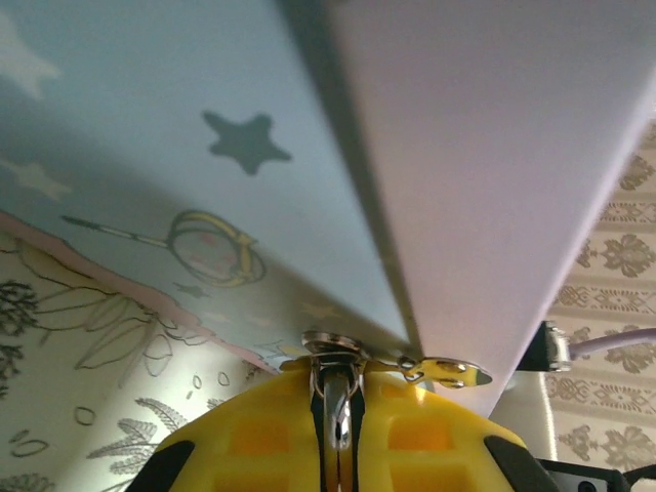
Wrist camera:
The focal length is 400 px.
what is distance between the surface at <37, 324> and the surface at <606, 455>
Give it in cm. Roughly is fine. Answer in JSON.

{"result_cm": 71}

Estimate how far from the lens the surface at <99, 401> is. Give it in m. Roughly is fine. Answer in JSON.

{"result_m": 0.08}

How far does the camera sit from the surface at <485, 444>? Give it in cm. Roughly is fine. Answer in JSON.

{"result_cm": 6}

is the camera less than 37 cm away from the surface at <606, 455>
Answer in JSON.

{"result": false}

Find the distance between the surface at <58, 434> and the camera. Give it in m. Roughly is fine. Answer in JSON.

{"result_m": 0.07}

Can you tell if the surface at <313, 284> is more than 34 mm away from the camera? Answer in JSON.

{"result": true}

